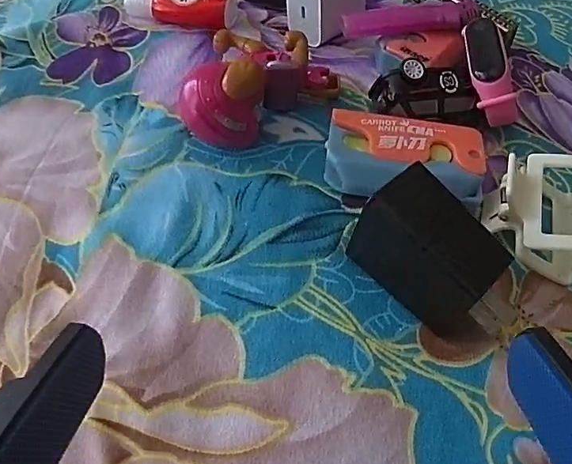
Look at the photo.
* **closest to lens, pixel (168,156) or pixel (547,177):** pixel (547,177)
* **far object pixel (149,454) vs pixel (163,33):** pixel (163,33)
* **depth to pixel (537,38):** 28 cm
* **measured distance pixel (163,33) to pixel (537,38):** 25 cm
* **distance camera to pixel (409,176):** 17 cm
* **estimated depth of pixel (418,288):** 17 cm
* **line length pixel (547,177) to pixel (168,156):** 18 cm
